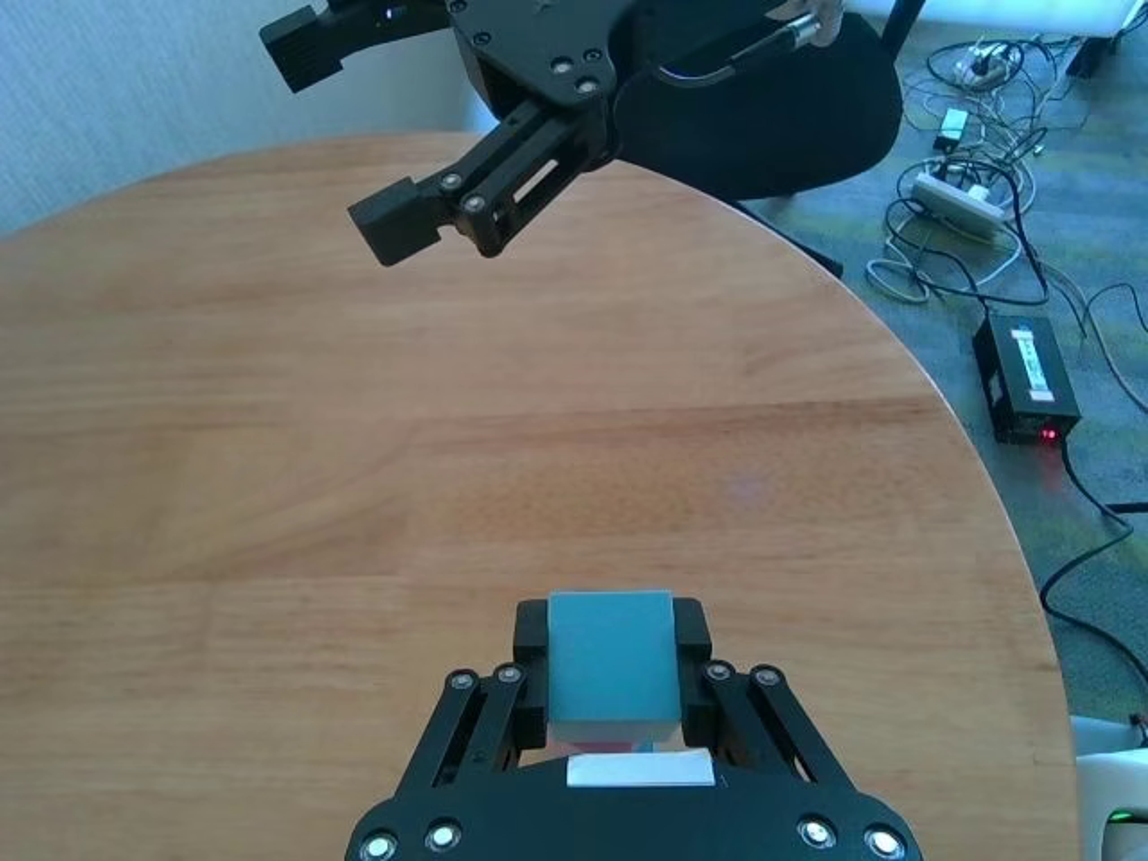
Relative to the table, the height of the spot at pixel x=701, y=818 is 6 in.
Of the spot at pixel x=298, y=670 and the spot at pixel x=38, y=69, the spot at pixel x=38, y=69 is higher.
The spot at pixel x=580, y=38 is 6 in above the table.
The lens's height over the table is 10 in.
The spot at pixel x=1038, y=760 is 0 in above the table.
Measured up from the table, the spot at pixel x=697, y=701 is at 4 in.
